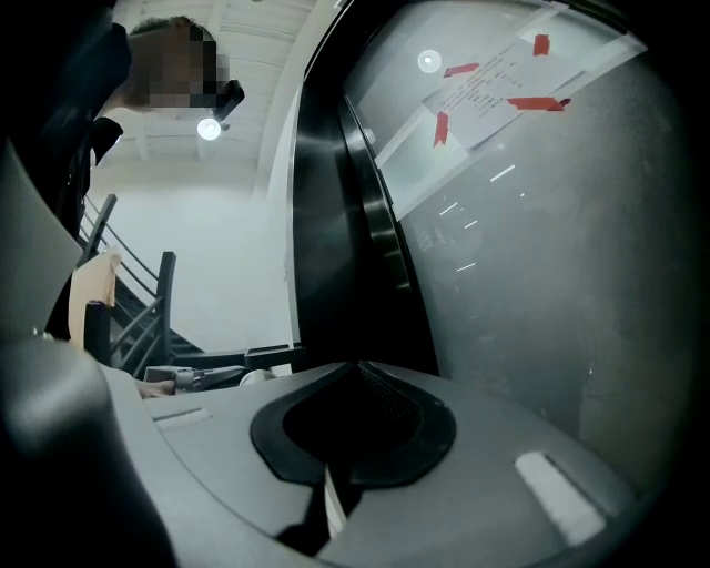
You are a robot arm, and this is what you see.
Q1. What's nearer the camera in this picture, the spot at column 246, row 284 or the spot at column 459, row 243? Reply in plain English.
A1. The nearer one is the spot at column 459, row 243.

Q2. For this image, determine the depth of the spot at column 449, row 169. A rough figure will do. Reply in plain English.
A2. The spot at column 449, row 169 sits about 27 centimeters away.

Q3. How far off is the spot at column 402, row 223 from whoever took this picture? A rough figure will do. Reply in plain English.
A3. The spot at column 402, row 223 sits about 38 centimeters away.

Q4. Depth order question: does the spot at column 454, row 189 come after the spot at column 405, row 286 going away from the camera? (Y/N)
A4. N.

